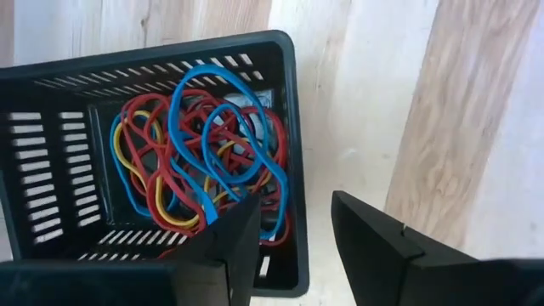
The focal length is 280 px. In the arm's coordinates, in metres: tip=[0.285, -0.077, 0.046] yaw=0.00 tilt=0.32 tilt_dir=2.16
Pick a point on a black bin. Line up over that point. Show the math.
Black bin: at (70, 221)
Going straight down, the gripper lands at: (300, 200)
Gap right in the picture ≈ -0.144 m
Gap up in the picture ≈ -0.026 m
Picture right, in the arm's axes = (cos(yaw), sin(yaw)) = (cos(0.00), sin(0.00)) = (1.000, 0.000)
Picture up, in the arm's axes = (-sin(yaw), cos(yaw)) = (0.000, 1.000)
Move = gap right × picture right + gap up × picture up = -0.144 × (1.000, 0.000) + (-0.026) × (0.000, 1.000) = (-0.144, -0.026) m
New position = tip + move = (0.285, -0.077) + (-0.144, -0.026) = (0.141, -0.103) m
Distance to move = √((-0.144)² + (-0.026)²) = 0.146 m
Lined up before the move (within 0.02 m)? 0.146 ≥ 0.02, so no
